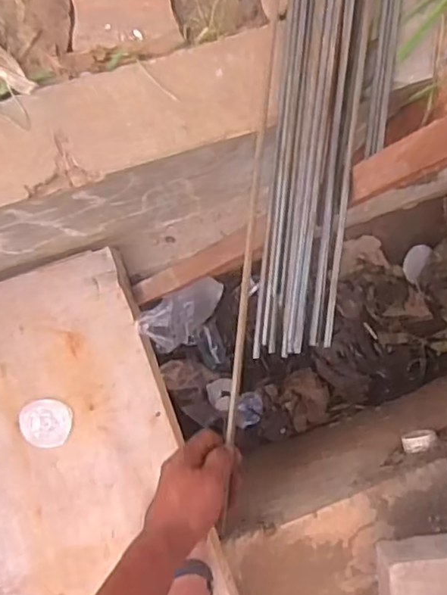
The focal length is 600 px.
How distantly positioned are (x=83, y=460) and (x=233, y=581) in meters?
0.370

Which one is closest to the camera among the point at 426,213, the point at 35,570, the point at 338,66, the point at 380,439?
the point at 338,66

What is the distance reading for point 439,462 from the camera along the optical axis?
119.0 cm

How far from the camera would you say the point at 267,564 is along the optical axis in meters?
1.185

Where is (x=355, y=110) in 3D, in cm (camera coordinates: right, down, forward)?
(15.0, -21.2, 67.2)

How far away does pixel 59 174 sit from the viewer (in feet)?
2.267

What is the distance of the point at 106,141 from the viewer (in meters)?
0.689

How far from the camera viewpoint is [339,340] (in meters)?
1.614

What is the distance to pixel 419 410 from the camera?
150.2cm

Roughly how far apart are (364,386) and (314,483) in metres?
0.423

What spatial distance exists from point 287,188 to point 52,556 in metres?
0.831

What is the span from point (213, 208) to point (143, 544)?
79.9 centimetres

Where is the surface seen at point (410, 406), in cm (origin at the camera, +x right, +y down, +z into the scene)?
(50.3, 29.3, 157.1)

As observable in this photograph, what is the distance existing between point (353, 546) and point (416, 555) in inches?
4.86

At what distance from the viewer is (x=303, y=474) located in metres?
1.372

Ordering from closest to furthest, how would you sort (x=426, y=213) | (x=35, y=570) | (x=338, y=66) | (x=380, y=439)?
(x=338, y=66)
(x=35, y=570)
(x=380, y=439)
(x=426, y=213)

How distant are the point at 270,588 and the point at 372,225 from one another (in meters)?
0.930

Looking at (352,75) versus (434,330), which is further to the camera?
(434,330)

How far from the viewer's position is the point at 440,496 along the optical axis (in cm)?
118.2

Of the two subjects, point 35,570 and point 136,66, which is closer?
point 136,66

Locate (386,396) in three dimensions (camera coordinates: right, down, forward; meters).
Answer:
(0.462, 0.279, 1.652)

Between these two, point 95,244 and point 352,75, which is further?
point 95,244

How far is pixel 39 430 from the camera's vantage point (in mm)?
1102
